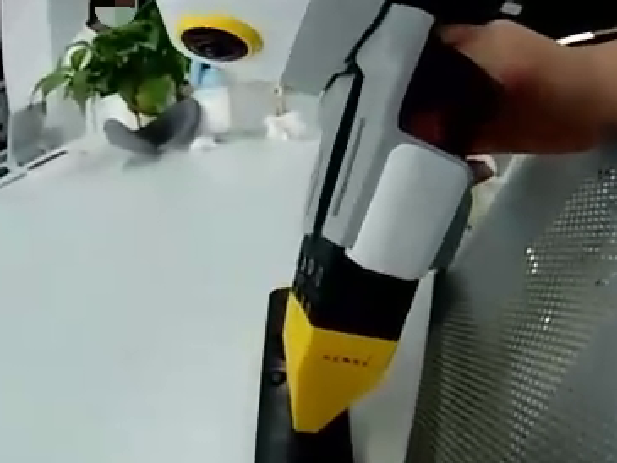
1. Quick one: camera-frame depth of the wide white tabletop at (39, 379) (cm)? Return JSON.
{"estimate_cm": 15.6}
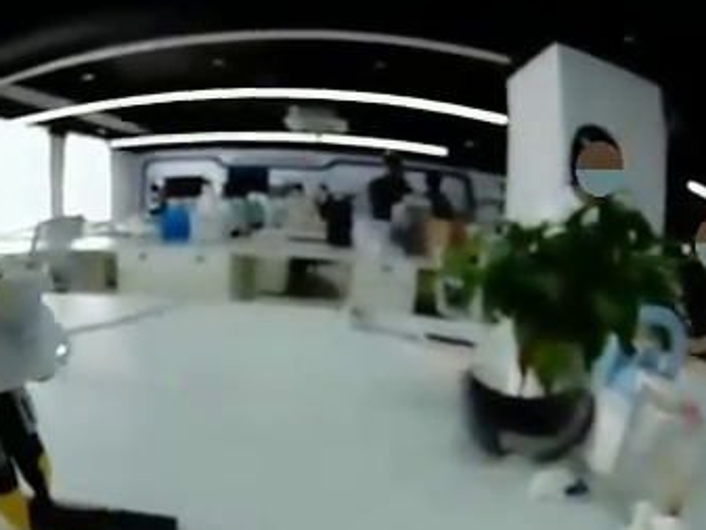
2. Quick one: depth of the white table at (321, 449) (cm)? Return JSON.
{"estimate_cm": 45.0}
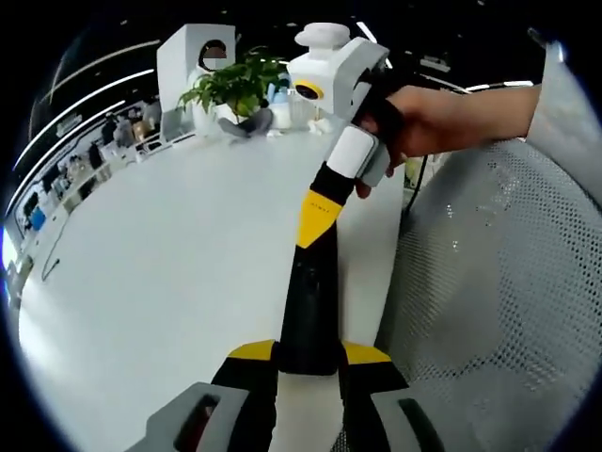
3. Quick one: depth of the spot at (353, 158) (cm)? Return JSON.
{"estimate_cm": 13.4}
